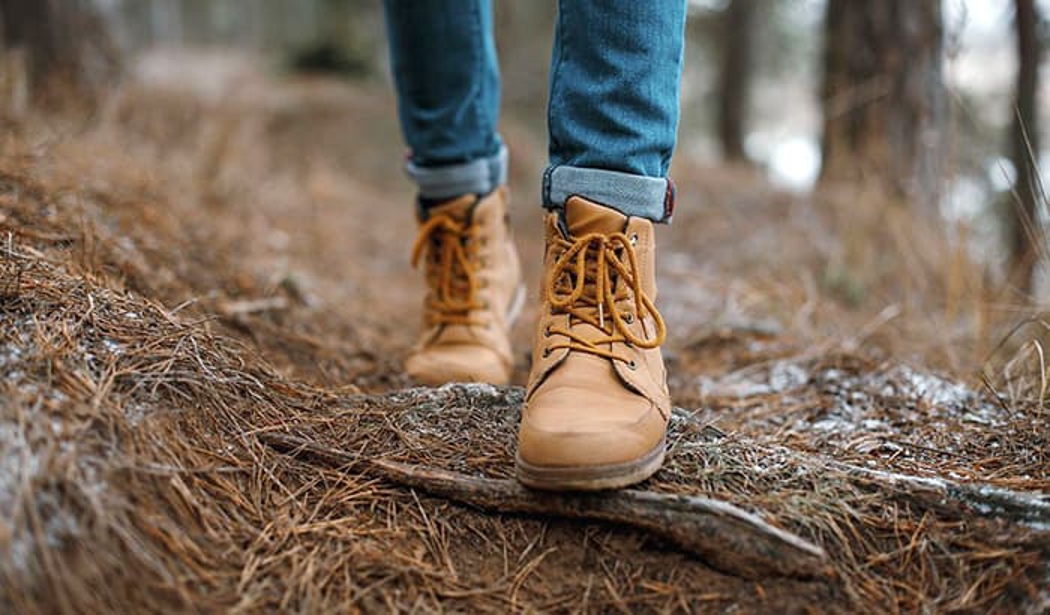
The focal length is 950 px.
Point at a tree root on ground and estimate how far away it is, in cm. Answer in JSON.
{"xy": [623, 506], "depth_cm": 65.6}
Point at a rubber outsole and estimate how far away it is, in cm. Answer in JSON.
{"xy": [591, 473], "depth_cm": 64.6}
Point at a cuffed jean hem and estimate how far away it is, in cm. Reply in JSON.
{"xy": [611, 191], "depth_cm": 73.2}
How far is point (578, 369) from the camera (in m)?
0.712
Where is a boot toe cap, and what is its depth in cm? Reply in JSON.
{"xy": [588, 437], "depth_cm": 65.2}
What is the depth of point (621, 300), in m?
0.745
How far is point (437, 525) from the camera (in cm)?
67.6
